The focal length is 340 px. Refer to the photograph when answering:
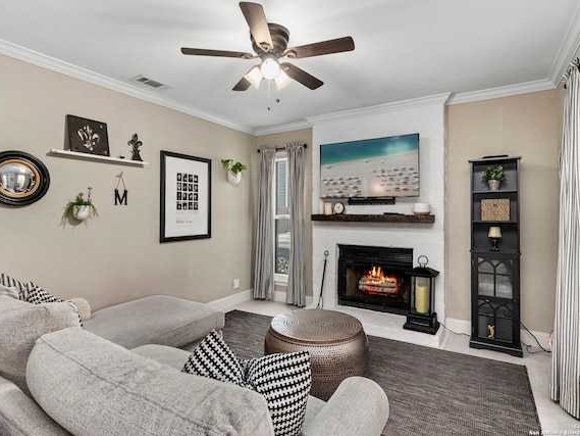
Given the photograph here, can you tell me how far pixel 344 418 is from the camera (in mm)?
1229

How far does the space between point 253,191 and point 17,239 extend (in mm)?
3010

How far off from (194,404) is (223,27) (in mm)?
2413

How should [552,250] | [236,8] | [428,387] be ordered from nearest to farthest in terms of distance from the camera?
[236,8], [428,387], [552,250]

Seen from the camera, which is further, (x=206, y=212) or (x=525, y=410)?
(x=206, y=212)

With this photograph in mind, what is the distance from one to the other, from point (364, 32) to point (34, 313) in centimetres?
257

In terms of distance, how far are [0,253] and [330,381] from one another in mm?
2668

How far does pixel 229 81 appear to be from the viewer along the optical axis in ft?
11.1

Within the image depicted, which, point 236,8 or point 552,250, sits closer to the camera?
point 236,8

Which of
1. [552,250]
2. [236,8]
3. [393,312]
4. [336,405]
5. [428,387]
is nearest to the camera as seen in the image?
[336,405]

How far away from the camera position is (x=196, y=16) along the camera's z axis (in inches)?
90.6

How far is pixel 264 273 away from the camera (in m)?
5.04

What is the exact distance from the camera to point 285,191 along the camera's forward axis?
16.9 feet

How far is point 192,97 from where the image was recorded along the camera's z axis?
3.88 m

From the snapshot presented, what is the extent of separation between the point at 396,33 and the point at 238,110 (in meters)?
2.32

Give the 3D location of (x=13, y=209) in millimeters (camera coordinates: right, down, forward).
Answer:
(-2188, -64, 2728)

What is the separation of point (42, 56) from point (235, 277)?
3.29m

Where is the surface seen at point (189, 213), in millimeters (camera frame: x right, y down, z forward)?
(-1236, -50, 4217)

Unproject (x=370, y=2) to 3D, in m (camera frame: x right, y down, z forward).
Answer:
(0.51, -1.35, 2.16)

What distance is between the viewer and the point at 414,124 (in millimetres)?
3988

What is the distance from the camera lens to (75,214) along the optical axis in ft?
10.1

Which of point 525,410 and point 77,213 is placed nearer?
point 525,410

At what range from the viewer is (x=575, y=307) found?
7.60ft
